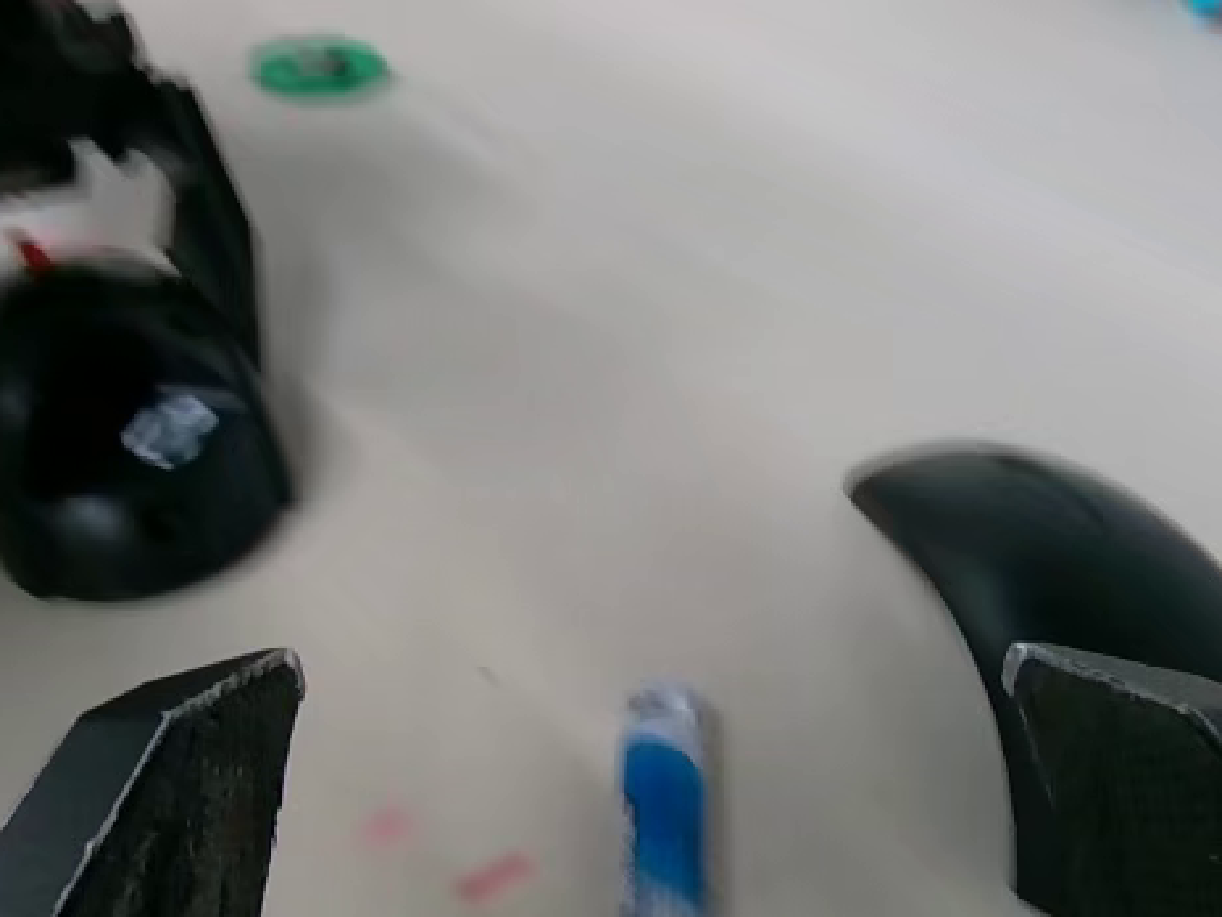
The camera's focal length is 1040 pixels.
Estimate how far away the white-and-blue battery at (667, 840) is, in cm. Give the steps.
Physical span ≈ 1.1 cm
Endpoints: (628, 840), (704, 840)
Span in pixels = 704 − 628 = 76 px
Depth = focal length × physical span ÷ span in pixels = 1040 × 1.1 ÷ 76 = 15.1 cm
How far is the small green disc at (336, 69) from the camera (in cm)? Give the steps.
Physical span ≈ 4.8 cm
Endpoints: (254, 69), (388, 69)
Span in pixels = 388 − 254 = 134 px
Depth = focal length × physical span ÷ span in pixels = 1040 × 4.8 ÷ 134 = 37.3 cm
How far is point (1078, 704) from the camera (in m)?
0.091
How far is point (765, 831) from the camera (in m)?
0.153
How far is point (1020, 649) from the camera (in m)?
0.103
